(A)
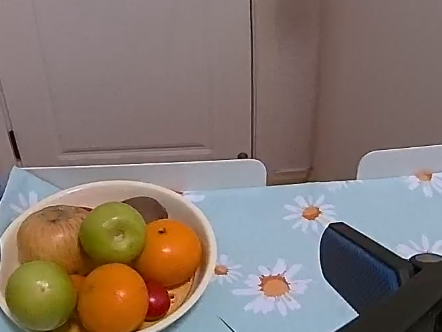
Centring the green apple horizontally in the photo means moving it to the right.
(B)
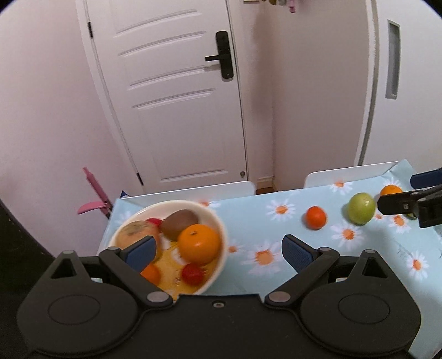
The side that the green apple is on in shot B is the right.
